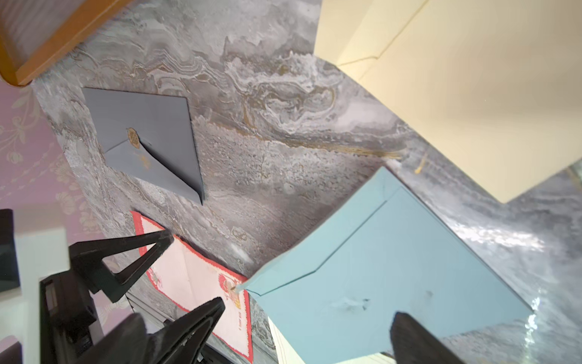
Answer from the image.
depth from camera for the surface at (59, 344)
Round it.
Depth: 14 cm.
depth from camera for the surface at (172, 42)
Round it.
Depth: 21 cm.
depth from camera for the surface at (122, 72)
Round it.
Depth: 27 cm.
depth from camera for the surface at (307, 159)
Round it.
Depth: 19 cm.
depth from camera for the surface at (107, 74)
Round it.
Depth: 28 cm.
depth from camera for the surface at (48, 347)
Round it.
Depth: 14 cm.
